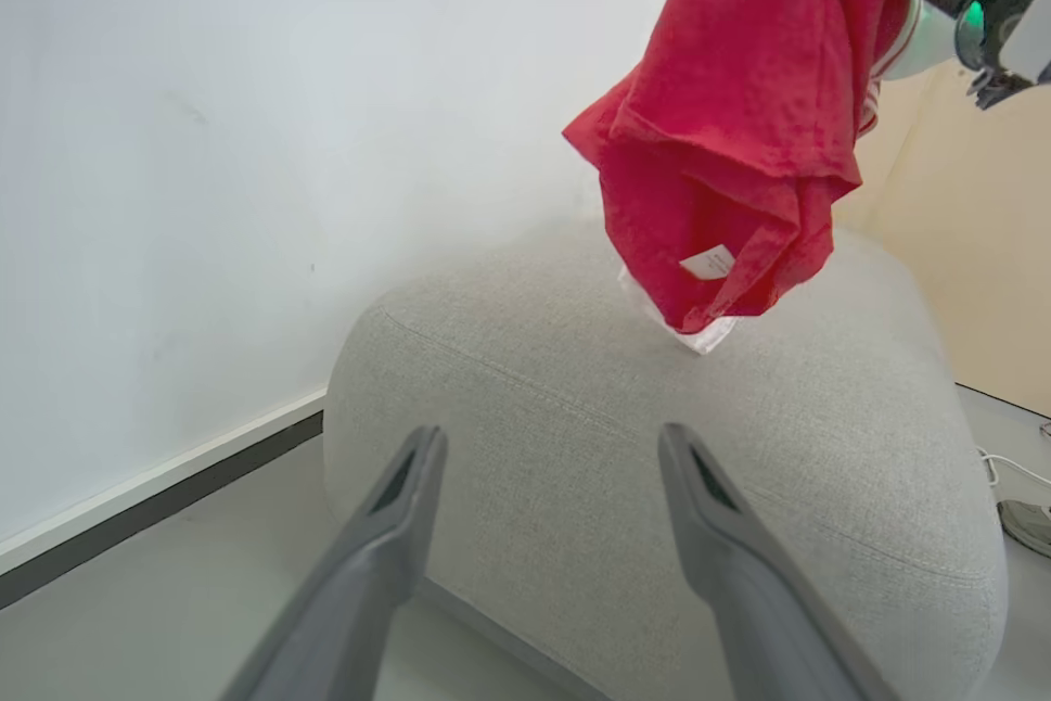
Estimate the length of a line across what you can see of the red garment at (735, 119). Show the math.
Physical size ≈ 12.6 cm
Opposite edges: (646, 52), (839, 199)
Apparent size = √((839 − 646)² + (199 − 52)²) = 243 px
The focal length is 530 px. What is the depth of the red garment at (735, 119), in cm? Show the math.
Depth = focal length × physical size ÷ apparent size = 530 × 12.6 ÷ 243 = 27.5 cm
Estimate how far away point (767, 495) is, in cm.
34.4
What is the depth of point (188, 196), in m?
0.490
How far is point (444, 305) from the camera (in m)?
0.448
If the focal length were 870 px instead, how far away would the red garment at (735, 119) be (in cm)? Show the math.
Depth = focal length × physical size ÷ apparent size = 870 × 12.6 ÷ 243 = 45.1 cm
